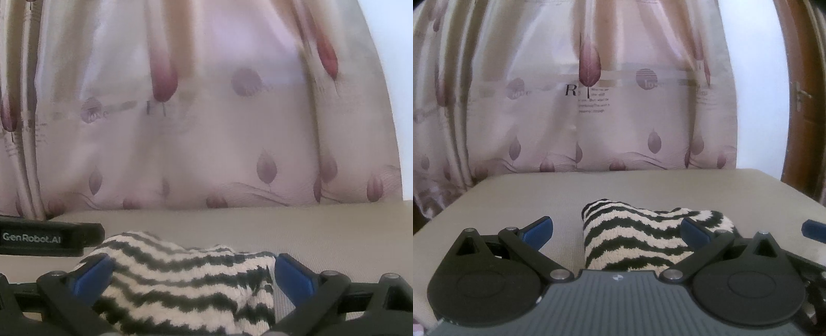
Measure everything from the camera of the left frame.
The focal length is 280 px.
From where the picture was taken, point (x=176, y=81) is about twenty-seven inches away.
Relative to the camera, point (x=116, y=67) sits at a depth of thirty inches.
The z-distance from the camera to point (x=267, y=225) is twenty-two inches.
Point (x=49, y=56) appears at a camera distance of twenty-eight inches.
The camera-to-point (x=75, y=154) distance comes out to thirty-two inches.
